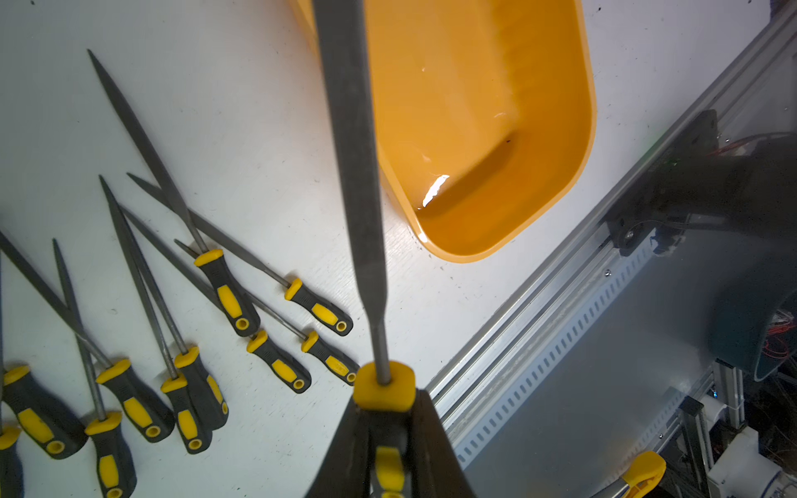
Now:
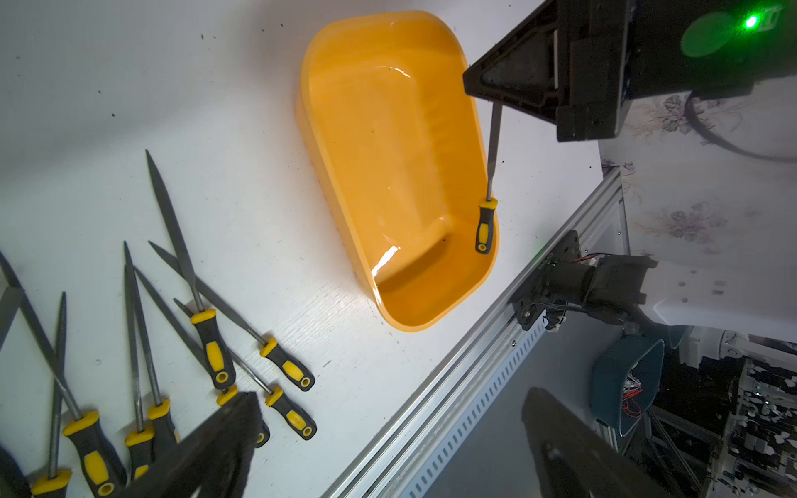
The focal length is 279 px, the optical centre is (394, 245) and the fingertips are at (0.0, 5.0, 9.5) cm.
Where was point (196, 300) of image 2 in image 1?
[195, 239]
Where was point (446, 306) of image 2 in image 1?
[515, 225]
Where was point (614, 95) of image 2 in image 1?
out of view
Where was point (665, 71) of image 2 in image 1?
out of view
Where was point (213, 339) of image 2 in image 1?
[224, 283]
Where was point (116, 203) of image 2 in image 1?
[75, 128]
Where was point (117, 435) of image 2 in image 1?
[154, 381]
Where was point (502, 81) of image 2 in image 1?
out of view
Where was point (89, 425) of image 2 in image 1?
[120, 374]
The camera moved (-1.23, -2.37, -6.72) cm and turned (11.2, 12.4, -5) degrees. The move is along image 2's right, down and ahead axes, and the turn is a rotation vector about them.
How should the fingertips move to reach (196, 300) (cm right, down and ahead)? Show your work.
In image 1: (195, 239)
Lens distortion: small
Corrected for the turn = (195, 239) rotated by (-11.2, -12.4, 5) degrees = (82, 274)
Shift in x = 82 - 196 = -114 px
Pixels from centre = 82 - 394 = -312 px
Depth = (focal length * move right - pixels from centre * move ahead) / shift = (279 * (-1.23) - (-312) * (-6.72)) / (-114) = (-343.17 - 2096.64) / (-114) = -2439.81 / (-114) = 21.4 cm
Right of the camera: about -15.2 cm
Down from the camera: about 4.0 cm
Offset = (right, down, depth) - fingertips = (-15.2, 4.0, 21.4) - (0.0, 5.0, 9.5) = (-15.2, -1.0, 11.9) cm
Would closing now pinch that exact spot? no
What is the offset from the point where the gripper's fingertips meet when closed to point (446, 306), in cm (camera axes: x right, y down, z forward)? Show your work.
In image 1: (515, 225)
Lens distortion: small, but non-square pixels can throw off triangulation
Depth by eye: about 29.0 cm
Right of the camera: about 5.5 cm
Down from the camera: about 5.9 cm
Offset = (right, down, depth) - fingertips = (5.5, 5.9, 29.0) - (0.0, 5.0, 9.5) = (5.5, 0.9, 19.5) cm
Would closing now pinch that exact spot? no
